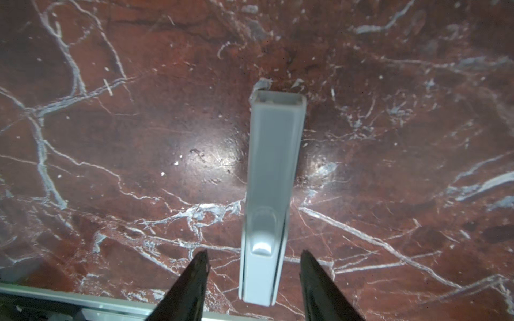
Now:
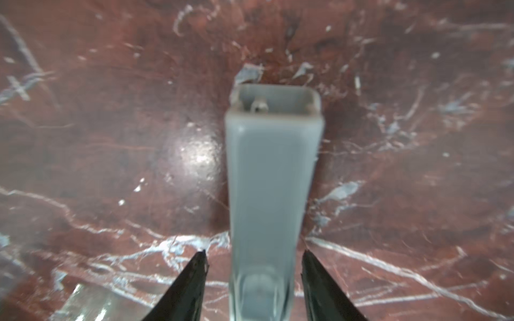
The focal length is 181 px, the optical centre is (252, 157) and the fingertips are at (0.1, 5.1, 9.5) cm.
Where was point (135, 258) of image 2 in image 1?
[165, 222]
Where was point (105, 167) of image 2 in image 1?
[155, 145]
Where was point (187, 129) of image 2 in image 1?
[218, 119]
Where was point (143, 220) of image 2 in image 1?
[177, 189]
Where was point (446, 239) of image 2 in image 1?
[404, 212]
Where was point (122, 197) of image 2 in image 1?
[163, 170]
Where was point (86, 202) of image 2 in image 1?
[136, 173]
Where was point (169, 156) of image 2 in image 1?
[203, 138]
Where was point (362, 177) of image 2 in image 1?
[339, 159]
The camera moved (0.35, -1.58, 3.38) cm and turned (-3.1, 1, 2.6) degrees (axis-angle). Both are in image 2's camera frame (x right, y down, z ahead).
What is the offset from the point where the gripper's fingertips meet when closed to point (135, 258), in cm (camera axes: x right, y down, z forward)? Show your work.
Match in image 1: (165, 222)
Lens distortion: small
With the camera's turn undone = (165, 222) rotated by (3.1, -1, -2.6) degrees = (166, 216)
Parallax in y = 216 - 258 = -42 px
Pixels from centre = 216 - 157 = 59 px
Depth = (focal length * move down - pixels from centre * move ahead) / parallax = (181 * (-1.58) - 59 * 3.38) / (-42) = (-285.98 - 199.42) / (-42) = -485.4 / (-42) = 11.6 cm
Right of the camera: about -7.5 cm
Down from the camera: about 6.1 cm
Offset = (right, down, depth) - fingertips = (-7.5, 6.1, 11.6) - (0.1, 5.1, 9.5) = (-7.6, 1.0, 2.1) cm
Would closing now pinch that exact spot? no
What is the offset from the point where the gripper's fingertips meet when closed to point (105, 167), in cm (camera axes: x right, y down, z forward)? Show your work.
Match in image 1: (155, 145)
Lens distortion: small
With the camera's turn undone = (155, 145) rotated by (3.1, -1, -2.6) degrees = (150, 140)
Parallax in x = 150 - 105 = 45 px
Pixels from centre = 150 - 252 = -102 px
Depth = (focal length * move right - pixels from centre * move ahead) / parallax = (181 * 0.35 - (-102) * 3.38) / 45 = (63.35 - (-344.76)) / 45 = 408.11 / 45 = 9.1 cm
Right of the camera = (x - centre x) * depth / focal length = (105 - 252) * 9.1 / 181 = -7.4 cm
Down from the camera = (y - centre y) * depth / focal length = (167 - 157) * 9.1 / 181 = 0.5 cm
Offset = (right, down, depth) - fingertips = (-7.4, 0.5, 9.1) - (0.1, 5.1, 9.5) = (-7.5, -4.6, -0.4) cm
Would closing now pinch that exact spot? no
